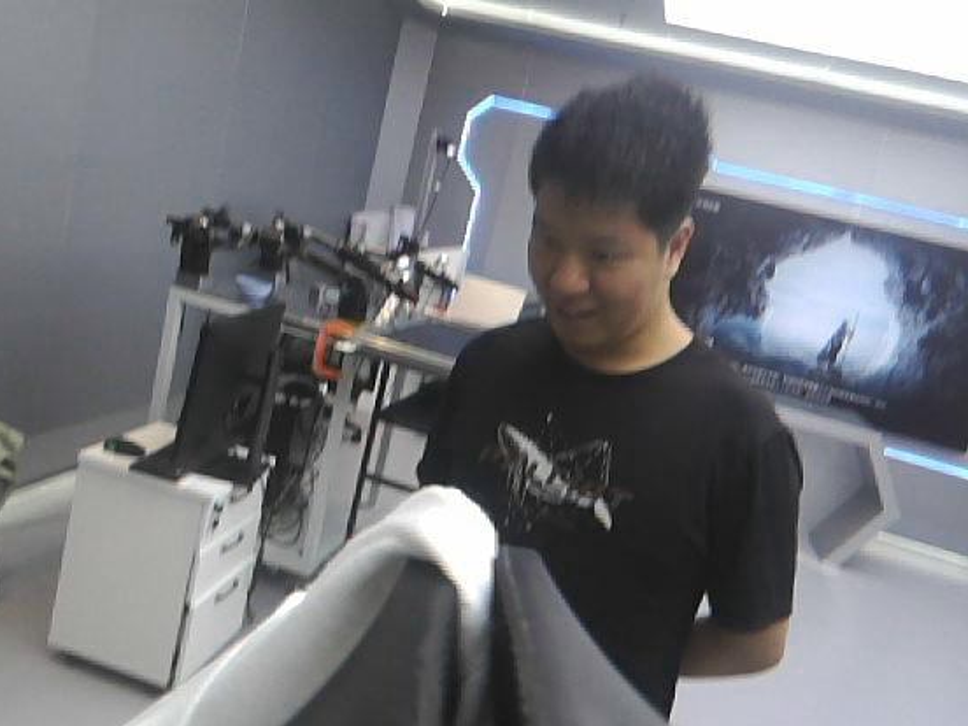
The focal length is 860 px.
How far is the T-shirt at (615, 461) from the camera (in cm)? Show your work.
Actual span: about 50.0 cm
Endpoints: (484, 335), (778, 618)
Apparent span = sqrt((778 - 484)^2 + (618 - 335)^2) = 408 px
Depth = focal length * actual span / apparent span = 860 * 50.0 / 408 = 105.4 cm
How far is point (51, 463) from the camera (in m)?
3.79
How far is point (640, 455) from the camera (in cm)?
101.3
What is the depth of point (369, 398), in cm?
346.1
